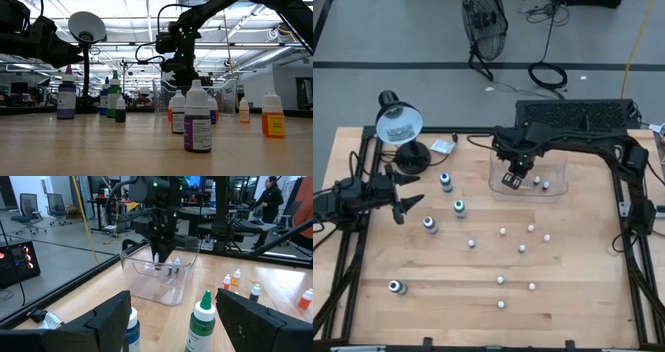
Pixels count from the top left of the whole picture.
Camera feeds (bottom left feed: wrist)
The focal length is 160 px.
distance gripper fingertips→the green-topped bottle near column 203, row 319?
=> About 0.124 metres straight-line.
